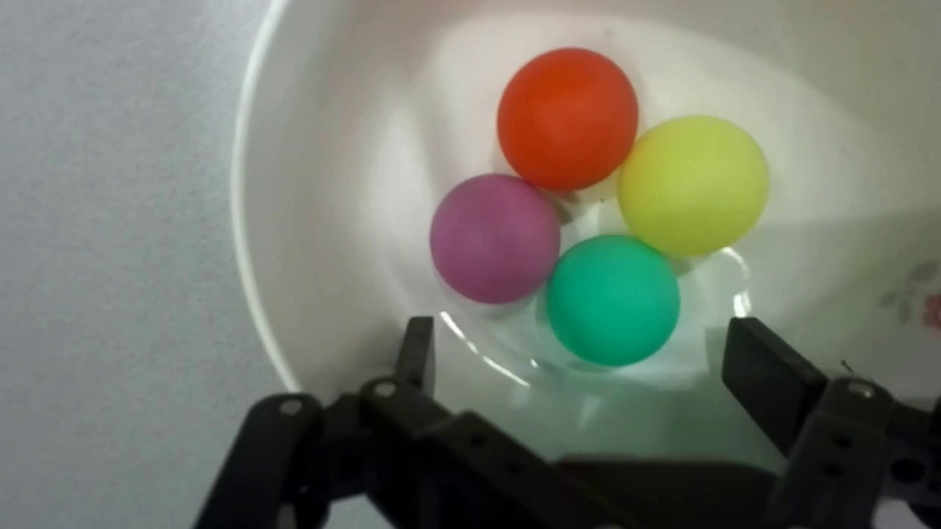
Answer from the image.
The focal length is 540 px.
[request] Tell me if the purple ball at x=495, y=225 would slide into a 0.7 inches opening without touching the sides. Return JSON.
[reply] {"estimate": false}
[request] What's the distance from my viewpoint to the green ball at x=612, y=289, in inches? A rough figure will do. Return JSON.
[reply] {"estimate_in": 6}
